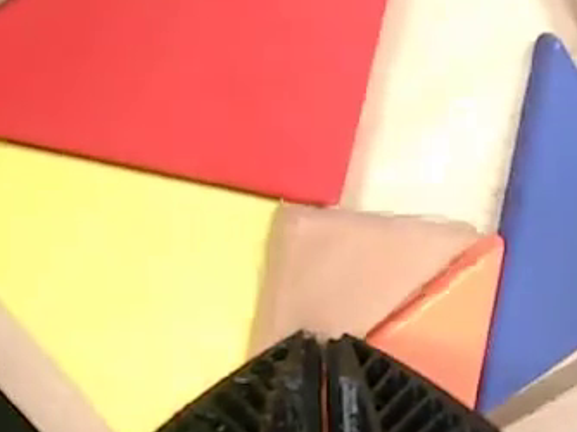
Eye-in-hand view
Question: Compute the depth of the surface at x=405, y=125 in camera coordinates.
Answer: approx. 12.9cm

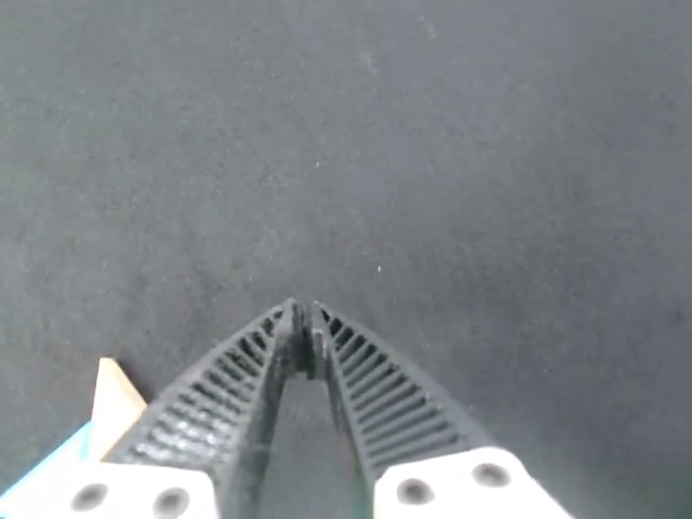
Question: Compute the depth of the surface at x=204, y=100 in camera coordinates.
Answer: approx. 20.9cm

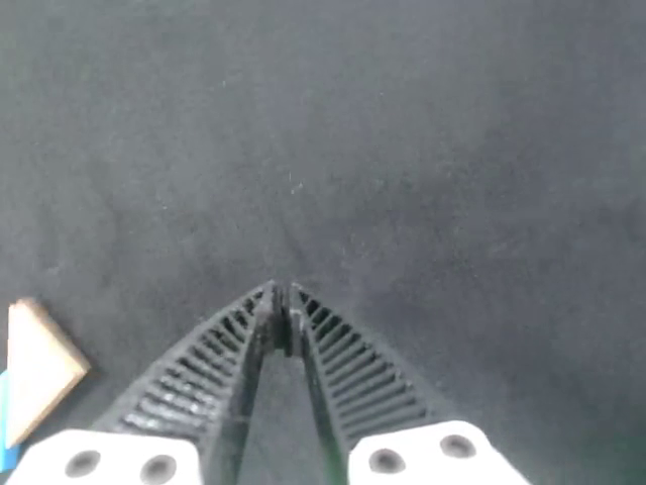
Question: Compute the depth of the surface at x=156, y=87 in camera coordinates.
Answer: approx. 17.2cm

